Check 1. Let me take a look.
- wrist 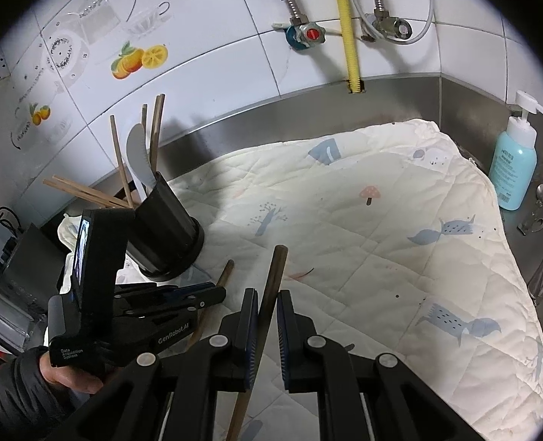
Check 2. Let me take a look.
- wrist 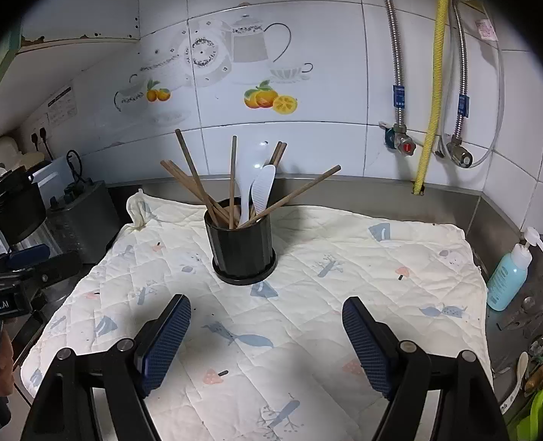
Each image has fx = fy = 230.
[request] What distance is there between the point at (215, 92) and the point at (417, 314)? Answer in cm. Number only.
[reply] 52.5
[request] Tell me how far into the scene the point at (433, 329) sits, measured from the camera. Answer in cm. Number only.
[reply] 25.5
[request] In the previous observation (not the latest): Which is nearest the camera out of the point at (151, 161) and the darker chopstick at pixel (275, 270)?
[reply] darker chopstick at pixel (275, 270)
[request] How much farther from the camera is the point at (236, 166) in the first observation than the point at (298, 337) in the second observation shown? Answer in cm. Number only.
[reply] 7.7
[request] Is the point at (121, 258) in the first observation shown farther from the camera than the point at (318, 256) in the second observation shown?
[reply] no
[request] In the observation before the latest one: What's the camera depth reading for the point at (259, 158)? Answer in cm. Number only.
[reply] 35.2
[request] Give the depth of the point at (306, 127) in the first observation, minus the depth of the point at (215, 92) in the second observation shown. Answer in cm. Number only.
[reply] -5.2
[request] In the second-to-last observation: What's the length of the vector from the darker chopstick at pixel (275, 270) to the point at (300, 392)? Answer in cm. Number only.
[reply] 7.1
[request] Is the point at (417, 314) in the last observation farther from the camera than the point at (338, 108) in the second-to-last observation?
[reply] no
